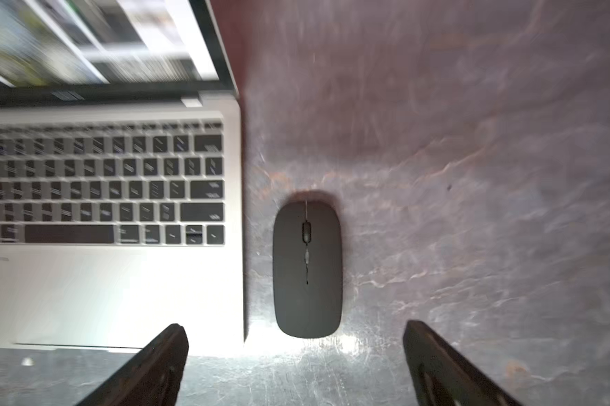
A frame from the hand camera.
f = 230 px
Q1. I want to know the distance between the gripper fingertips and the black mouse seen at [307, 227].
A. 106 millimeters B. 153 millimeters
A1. A.

